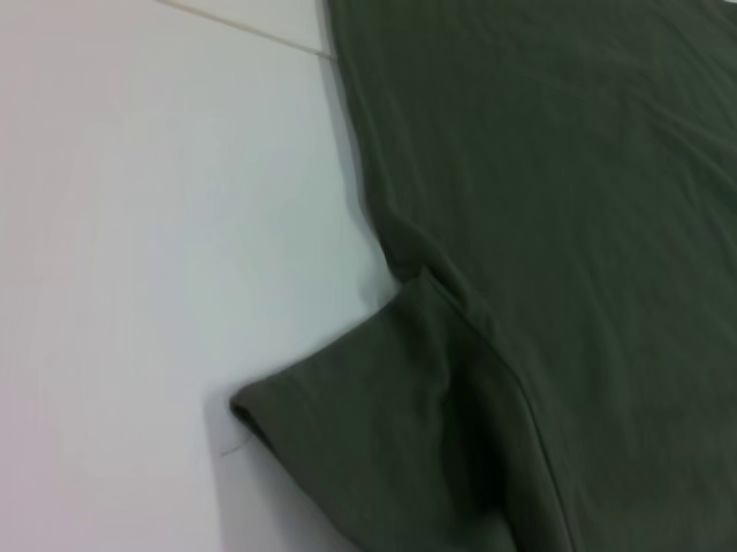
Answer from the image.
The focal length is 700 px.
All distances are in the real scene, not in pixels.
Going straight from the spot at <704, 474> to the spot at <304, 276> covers 18.6 centimetres.
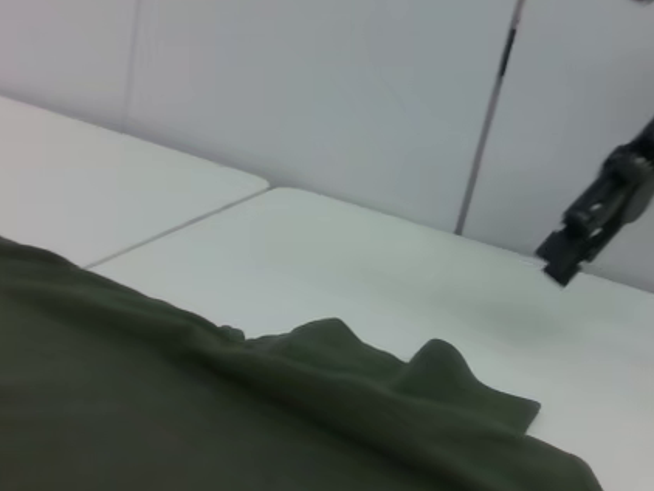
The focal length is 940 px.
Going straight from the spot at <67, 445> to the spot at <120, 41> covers 56.7 centimetres.
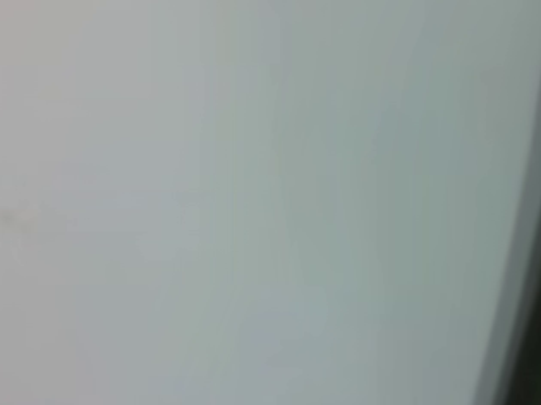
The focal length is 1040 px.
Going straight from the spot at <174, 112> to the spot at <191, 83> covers 0.7 centimetres.
